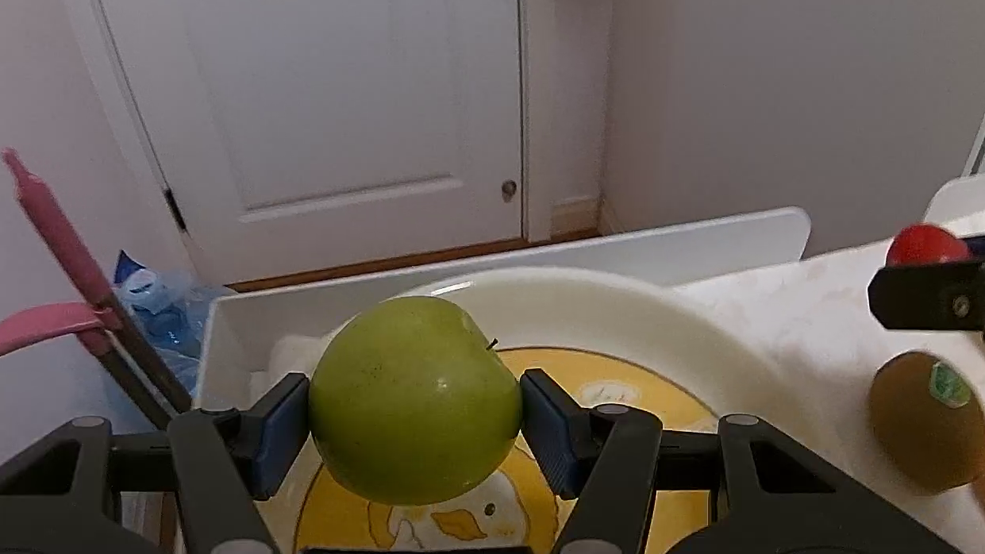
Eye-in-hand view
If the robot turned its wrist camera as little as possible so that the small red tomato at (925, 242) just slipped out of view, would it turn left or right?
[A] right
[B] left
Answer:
[B] left
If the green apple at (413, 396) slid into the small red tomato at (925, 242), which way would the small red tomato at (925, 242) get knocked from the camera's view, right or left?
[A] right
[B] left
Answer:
[A] right
